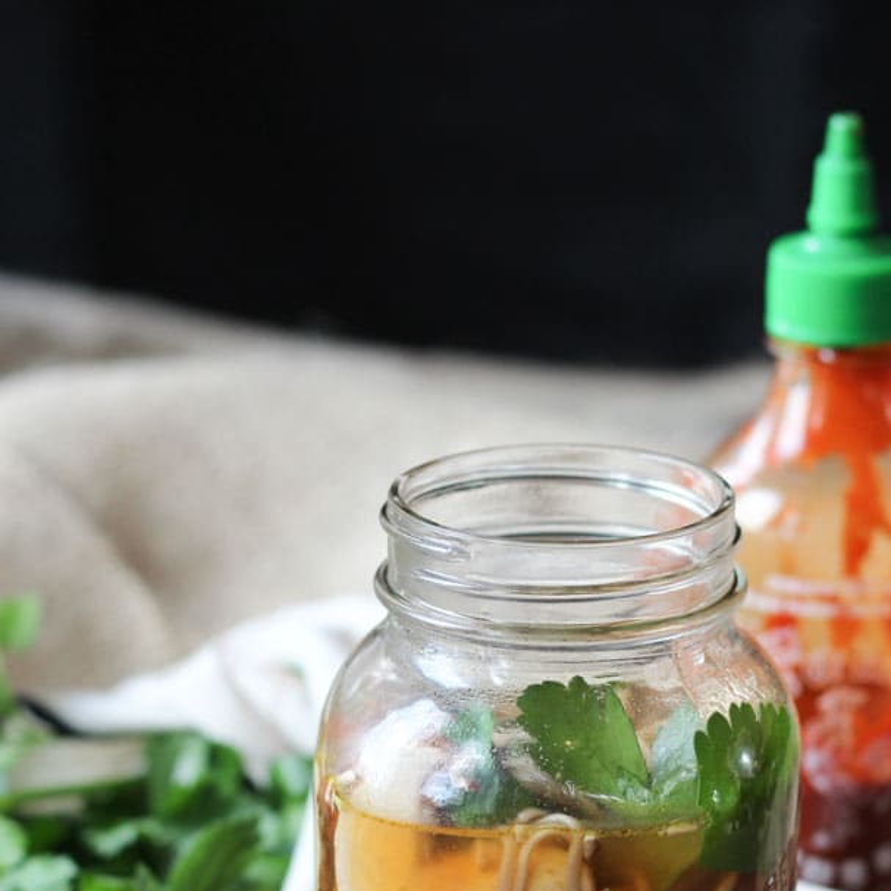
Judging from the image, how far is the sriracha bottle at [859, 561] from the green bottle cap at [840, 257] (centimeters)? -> Looks like 7.4 cm.
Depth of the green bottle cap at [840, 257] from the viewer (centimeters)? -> The green bottle cap at [840, 257] sits about 73.4 cm away.
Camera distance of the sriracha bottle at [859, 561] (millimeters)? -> Looks like 758 mm.
